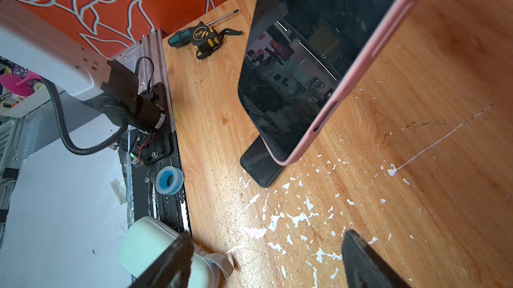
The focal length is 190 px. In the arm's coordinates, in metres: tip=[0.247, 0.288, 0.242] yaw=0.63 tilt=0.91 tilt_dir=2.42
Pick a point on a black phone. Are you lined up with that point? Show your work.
Black phone: at (260, 167)
Spot straight below the gripper: (306, 227)
Error right in the picture ≈ -0.072 m
Error up in the picture ≈ 0.092 m
Picture right, in the arm's axes = (cos(yaw), sin(yaw)) = (cos(0.63), sin(0.63)) = (0.808, 0.589)
Picture up, in the arm's axes = (-sin(yaw), cos(yaw)) = (-0.589, 0.808)
Move = error right × picture right + error up × picture up = -0.072 × (0.808, 0.589) + 0.092 × (-0.589, 0.808) = (-0.112, 0.032) m
Goal = tip + move = (0.247, 0.288) + (-0.112, 0.032) = (0.135, 0.320) m
Distance to move = √((-0.112)² + 0.032²) = 0.116 m
Lined up (within 0.02 m)? 0.116 ≥ 0.02, so no
